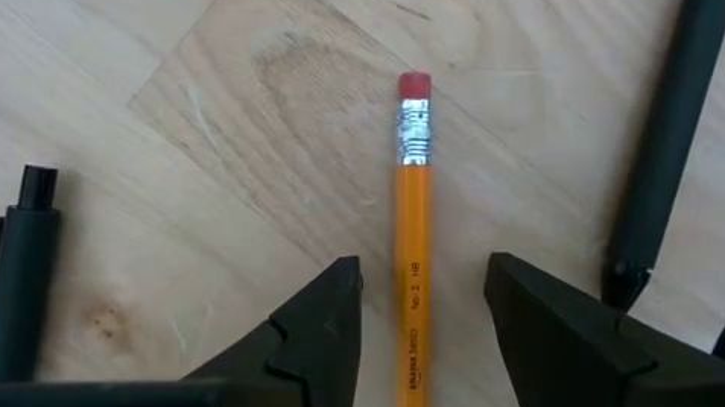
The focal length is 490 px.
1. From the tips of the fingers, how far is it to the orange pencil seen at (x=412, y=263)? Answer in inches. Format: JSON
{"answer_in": 0.2}
